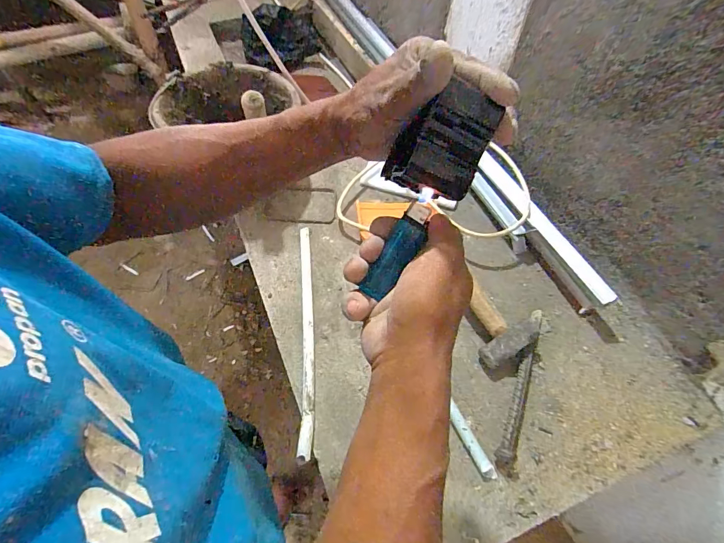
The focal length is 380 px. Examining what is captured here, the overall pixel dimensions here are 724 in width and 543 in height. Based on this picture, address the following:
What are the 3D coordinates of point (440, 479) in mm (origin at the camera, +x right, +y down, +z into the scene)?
(43, 114, 210)

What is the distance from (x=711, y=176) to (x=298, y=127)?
522 mm

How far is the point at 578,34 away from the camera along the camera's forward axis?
58.2 cm

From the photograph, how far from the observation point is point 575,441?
540 millimetres

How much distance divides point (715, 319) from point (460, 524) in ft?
1.464

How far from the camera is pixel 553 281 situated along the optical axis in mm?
686

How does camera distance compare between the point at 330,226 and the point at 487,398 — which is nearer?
the point at 487,398

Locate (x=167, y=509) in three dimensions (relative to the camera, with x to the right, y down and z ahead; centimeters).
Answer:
(-11.8, 14.4, 23.2)

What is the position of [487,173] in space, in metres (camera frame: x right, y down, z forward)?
(0.241, -0.188, 0.740)

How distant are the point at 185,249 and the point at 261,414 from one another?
72.4 cm

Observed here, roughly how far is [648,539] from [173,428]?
932 mm

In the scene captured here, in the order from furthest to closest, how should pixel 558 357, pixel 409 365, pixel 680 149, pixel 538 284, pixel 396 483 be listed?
pixel 538 284 > pixel 558 357 > pixel 680 149 > pixel 409 365 > pixel 396 483

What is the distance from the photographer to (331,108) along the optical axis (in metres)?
0.295

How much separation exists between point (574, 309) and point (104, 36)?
153.7cm

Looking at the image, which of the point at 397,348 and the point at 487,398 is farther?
the point at 487,398

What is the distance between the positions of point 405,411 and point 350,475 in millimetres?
49

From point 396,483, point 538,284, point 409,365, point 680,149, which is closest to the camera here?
point 396,483

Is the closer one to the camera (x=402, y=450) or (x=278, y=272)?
(x=402, y=450)

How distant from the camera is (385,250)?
0.975ft

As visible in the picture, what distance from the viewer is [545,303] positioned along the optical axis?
663 mm

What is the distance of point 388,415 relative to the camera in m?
0.226

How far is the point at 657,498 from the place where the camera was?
70.1 centimetres

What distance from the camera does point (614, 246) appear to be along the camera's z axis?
2.132 ft
